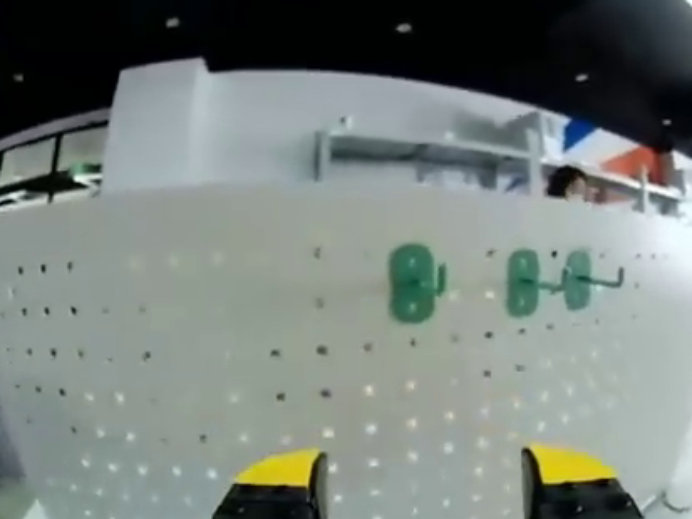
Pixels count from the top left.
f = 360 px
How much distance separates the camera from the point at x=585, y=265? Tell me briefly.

The range from the camera to the point at x=585, y=265 is 0.7 ft.

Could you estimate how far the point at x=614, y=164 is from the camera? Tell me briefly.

The point at x=614, y=164 appears at a camera distance of 9.8 ft.

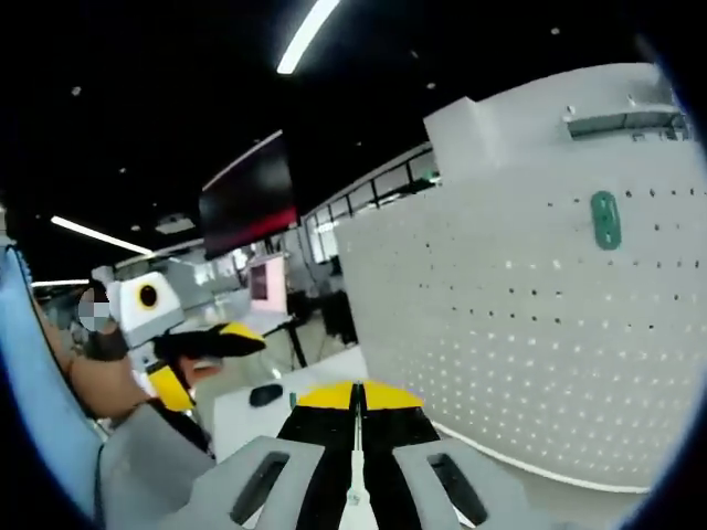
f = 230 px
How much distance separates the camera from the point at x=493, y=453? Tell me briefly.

The range from the camera to the point at x=493, y=453 is 0.7 ft.

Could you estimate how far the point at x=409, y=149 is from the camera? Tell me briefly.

The point at x=409, y=149 appears at a camera distance of 11.3 ft.

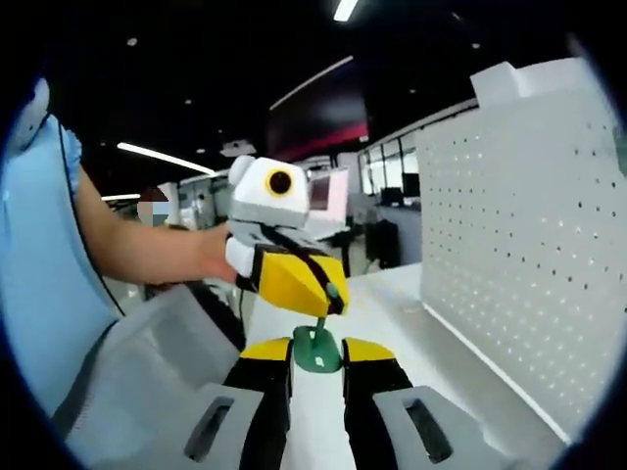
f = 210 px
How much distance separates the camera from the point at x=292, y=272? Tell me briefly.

The range from the camera to the point at x=292, y=272 is 0.3 ft.

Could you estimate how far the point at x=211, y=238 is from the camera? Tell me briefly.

The point at x=211, y=238 appears at a camera distance of 0.7 ft.

